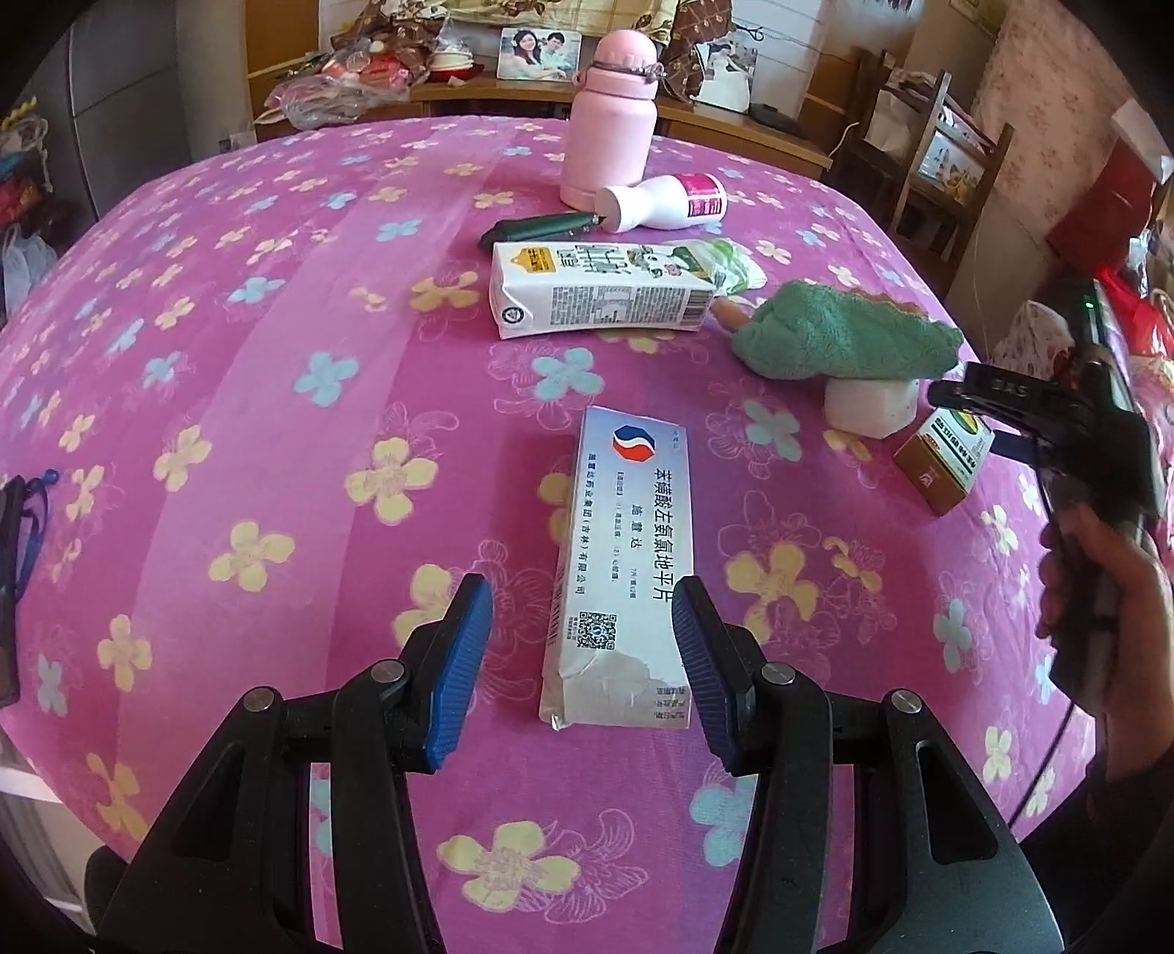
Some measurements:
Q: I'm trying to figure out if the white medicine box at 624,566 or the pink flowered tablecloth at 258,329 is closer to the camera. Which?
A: The white medicine box.
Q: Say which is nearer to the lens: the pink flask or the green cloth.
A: The green cloth.
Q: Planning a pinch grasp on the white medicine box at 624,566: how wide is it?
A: Approximately 47 millimetres.
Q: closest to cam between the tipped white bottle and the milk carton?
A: The milk carton.
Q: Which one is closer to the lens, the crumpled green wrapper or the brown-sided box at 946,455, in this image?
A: The brown-sided box.
